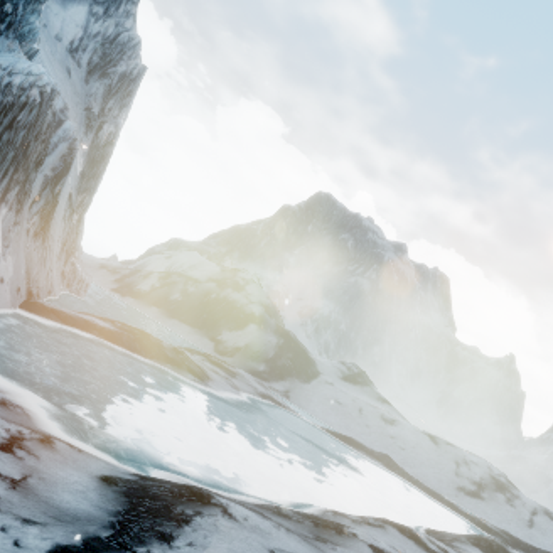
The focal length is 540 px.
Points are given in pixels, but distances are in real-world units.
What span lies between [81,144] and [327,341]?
56674 millimetres

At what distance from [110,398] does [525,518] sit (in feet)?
89.9

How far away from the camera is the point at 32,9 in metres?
16.9

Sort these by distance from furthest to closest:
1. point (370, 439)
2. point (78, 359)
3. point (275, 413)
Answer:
1. point (370, 439)
2. point (275, 413)
3. point (78, 359)

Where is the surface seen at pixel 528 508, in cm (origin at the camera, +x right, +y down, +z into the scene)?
(1561, 1433, 3102)

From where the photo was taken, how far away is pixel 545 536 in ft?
95.4

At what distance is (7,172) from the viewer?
50.5ft

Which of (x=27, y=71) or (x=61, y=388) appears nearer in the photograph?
(x=61, y=388)

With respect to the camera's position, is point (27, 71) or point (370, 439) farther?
point (370, 439)

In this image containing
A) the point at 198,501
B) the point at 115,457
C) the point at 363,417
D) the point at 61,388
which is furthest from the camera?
the point at 363,417

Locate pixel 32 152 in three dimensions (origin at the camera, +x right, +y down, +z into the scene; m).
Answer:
(-6.56, -3.40, 16.22)

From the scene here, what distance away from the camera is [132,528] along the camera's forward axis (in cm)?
583

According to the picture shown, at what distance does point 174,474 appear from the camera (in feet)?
33.0

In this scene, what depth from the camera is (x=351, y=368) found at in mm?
42949

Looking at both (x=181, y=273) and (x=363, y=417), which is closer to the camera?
(x=363, y=417)

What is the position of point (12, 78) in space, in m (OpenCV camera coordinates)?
(-6.45, -4.95, 14.83)

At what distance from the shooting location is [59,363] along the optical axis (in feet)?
48.2

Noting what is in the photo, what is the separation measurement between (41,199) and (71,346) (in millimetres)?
5045

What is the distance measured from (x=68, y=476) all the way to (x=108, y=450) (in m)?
3.03

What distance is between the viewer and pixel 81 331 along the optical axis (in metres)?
18.9

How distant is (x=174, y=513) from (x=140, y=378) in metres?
11.8

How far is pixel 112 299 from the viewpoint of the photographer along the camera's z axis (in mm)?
38802

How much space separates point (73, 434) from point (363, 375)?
35.1 m
